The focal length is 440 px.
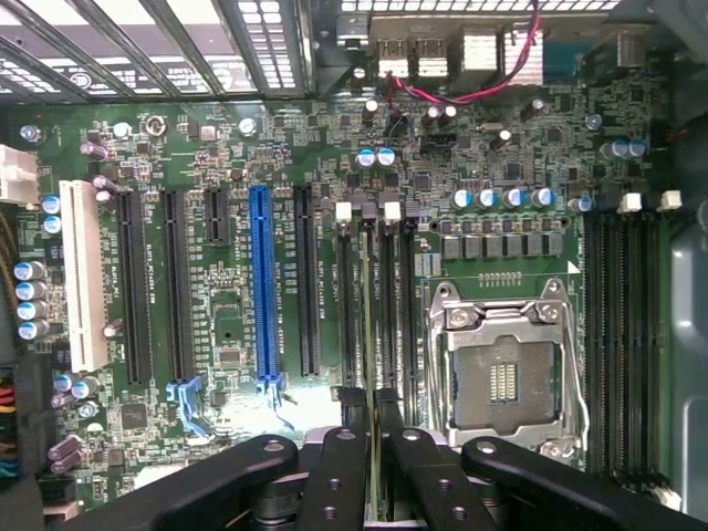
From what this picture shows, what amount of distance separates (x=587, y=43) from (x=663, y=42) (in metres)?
0.037

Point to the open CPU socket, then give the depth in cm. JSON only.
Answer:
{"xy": [507, 371], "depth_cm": 21.8}

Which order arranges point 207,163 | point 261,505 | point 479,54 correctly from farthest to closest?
point 207,163, point 479,54, point 261,505

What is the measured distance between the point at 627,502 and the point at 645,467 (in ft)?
0.619

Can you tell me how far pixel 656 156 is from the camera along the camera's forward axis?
0.220 metres

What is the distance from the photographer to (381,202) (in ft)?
0.688

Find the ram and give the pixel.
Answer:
[367, 322]

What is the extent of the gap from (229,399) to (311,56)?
16.0 cm

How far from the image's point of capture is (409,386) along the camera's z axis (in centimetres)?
21.7

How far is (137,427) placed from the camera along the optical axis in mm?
211

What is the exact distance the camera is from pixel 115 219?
205 millimetres

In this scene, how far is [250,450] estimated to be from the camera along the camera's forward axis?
96 millimetres

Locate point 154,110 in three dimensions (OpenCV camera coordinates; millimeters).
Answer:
(-94, -76, 205)

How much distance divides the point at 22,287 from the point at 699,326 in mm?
326

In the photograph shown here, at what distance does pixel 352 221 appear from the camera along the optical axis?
0.689 feet

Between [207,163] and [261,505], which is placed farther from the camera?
[207,163]

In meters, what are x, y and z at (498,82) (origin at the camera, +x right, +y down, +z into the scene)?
(0.064, -0.083, 0.190)

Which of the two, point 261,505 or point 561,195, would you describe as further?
point 561,195

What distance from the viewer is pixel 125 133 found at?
20.4 centimetres
